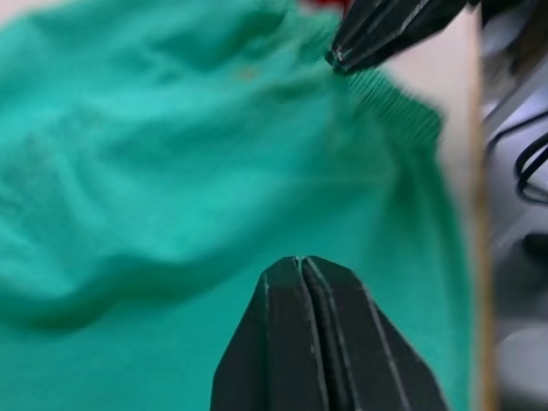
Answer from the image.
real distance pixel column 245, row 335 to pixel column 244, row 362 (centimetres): 0.5
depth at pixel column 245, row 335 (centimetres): 6.9
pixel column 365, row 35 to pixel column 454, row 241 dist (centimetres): 8.9
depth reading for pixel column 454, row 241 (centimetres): 18.5
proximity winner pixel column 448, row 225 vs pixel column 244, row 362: pixel column 244, row 362
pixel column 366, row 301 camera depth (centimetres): 7.2
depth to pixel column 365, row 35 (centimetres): 14.3
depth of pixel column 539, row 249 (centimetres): 89.8
